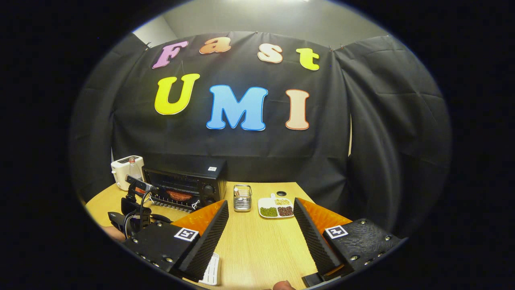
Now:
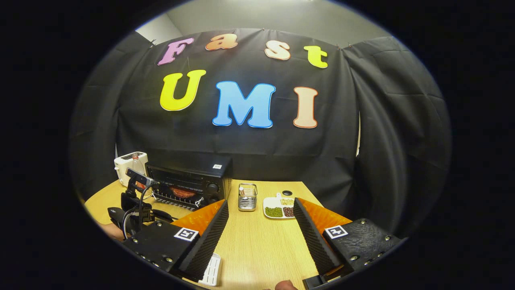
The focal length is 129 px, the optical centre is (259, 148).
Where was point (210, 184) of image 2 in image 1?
[206, 186]
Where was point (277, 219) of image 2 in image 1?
[272, 218]
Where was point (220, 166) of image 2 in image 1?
[215, 168]
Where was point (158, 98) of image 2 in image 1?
[153, 101]
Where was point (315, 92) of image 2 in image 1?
[307, 95]
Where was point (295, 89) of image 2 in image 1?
[287, 92]
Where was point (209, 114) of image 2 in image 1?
[203, 118]
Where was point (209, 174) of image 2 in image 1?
[204, 176]
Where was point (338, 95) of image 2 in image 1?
[329, 97]
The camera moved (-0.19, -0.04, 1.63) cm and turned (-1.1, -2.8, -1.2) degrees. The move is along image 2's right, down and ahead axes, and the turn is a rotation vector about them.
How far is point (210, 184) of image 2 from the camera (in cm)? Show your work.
Same point in image 1: (206, 186)
Lens distortion: too large to triangulate
Depth by eye ≈ 37.9 cm
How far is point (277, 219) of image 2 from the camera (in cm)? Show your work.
Same point in image 1: (272, 218)
Lens distortion: too large to triangulate
Depth by eye ≈ 39.8 cm
